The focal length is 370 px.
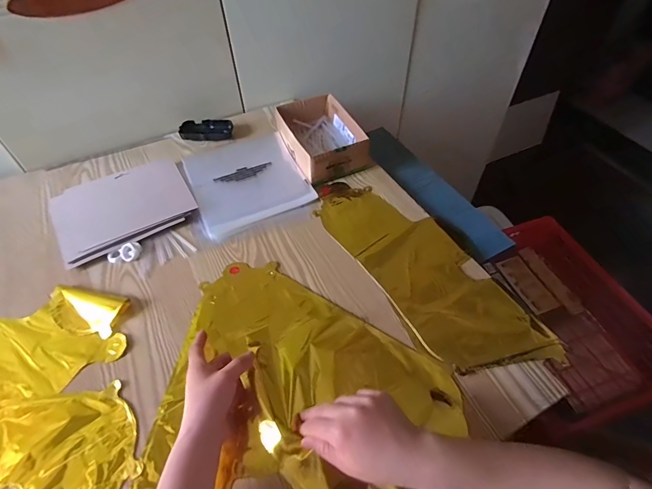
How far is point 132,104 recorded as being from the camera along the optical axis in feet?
2.549

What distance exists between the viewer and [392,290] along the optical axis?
1.874 feet

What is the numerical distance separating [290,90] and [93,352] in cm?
70.4

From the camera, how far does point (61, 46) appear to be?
0.653 m

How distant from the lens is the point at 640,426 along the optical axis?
2.391ft

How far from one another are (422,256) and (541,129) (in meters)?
1.720

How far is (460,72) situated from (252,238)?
1.254 meters

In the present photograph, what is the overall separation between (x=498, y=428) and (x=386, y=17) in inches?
34.76

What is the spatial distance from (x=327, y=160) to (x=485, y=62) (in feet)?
3.602

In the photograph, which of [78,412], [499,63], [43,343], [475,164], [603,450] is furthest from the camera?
[475,164]

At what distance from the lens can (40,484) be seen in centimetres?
41.7

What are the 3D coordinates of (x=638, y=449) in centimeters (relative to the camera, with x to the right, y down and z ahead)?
(59.1, 38.7, 70.8)

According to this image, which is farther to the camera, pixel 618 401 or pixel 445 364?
pixel 618 401

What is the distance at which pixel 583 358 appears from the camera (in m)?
0.933

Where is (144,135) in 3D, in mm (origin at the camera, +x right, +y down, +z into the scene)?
(-398, -239, 823)

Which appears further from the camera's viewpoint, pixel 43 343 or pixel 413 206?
pixel 413 206

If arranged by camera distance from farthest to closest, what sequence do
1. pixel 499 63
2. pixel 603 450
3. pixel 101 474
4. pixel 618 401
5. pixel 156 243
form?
pixel 499 63, pixel 618 401, pixel 603 450, pixel 156 243, pixel 101 474

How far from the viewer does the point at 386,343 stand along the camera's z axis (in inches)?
20.20

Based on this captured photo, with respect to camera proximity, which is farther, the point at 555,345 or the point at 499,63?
the point at 499,63

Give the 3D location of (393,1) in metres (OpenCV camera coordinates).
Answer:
(0.156, -0.564, 0.872)

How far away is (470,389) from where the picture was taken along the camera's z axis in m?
0.475

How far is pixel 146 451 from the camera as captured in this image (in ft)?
1.437

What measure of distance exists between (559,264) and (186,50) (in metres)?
1.080
